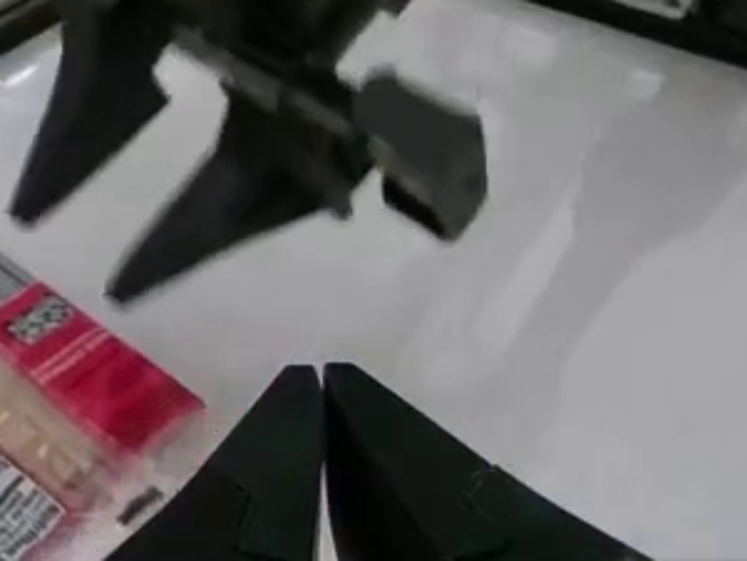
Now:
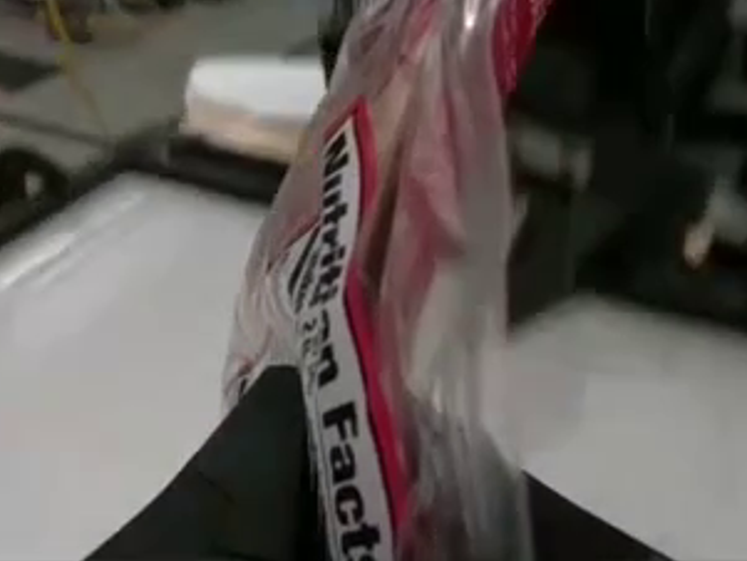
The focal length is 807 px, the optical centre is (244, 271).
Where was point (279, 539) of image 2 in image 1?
on the gripper
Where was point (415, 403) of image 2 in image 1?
moved
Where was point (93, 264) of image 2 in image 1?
hidden
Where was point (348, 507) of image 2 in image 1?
on the gripper
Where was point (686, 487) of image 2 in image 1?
out of view
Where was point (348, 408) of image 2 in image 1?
on the gripper
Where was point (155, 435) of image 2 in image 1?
hidden
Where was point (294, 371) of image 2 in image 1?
on the gripper
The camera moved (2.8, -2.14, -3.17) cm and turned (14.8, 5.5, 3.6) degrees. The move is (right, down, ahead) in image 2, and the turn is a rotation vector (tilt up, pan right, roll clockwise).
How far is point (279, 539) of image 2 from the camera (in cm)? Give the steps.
Match in image 1: it moves with the camera, so can't triangulate
Estimated depth ≈ 6.3 cm
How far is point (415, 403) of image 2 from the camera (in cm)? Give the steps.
Match in image 1: it moved, so can't triangulate
Estimated depth ≈ 7.3 cm
